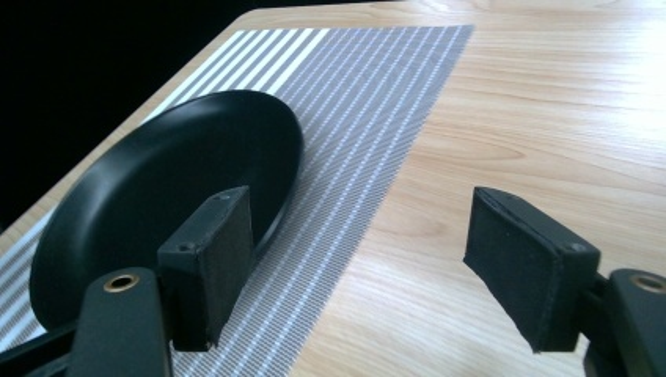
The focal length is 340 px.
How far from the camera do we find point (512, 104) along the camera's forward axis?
0.22m

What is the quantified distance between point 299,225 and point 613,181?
0.566 feet

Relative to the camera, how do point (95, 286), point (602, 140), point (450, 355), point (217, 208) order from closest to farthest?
1. point (95, 286)
2. point (217, 208)
3. point (450, 355)
4. point (602, 140)

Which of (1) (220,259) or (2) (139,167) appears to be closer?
(1) (220,259)

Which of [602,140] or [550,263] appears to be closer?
[550,263]

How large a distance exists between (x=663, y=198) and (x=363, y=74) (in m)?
0.21

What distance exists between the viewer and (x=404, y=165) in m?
0.22

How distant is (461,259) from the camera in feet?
0.57

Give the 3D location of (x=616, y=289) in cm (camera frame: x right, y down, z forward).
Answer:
(5.1, 1.8, 6.1)

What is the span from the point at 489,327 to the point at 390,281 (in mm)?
50

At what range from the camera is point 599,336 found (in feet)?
0.21

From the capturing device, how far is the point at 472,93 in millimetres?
242

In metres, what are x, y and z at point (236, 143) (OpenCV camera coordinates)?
(-0.078, -0.036, 0.279)

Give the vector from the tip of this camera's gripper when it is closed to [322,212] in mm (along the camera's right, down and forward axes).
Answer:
(-15, 9, 106)

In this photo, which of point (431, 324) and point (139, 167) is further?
point (139, 167)

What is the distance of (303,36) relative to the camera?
1.228 ft

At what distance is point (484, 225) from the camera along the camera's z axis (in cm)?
9.1

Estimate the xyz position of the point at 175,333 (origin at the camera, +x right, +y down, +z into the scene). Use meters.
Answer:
(-0.032, 0.030, 0.070)

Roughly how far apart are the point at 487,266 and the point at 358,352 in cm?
9.5

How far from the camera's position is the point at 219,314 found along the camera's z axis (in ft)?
0.25

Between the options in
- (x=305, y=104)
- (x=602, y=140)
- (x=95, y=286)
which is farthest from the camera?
(x=305, y=104)

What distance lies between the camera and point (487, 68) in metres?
0.25

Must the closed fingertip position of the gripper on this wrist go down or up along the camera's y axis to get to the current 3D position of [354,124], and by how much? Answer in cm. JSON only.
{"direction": "up", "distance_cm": 5.5}

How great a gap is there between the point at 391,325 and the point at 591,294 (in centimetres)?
11.0

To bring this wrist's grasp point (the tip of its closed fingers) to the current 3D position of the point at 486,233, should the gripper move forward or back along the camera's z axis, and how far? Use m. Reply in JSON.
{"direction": "back", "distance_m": 0.022}

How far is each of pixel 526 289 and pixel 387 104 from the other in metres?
0.21

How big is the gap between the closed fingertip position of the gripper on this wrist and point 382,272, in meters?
0.08
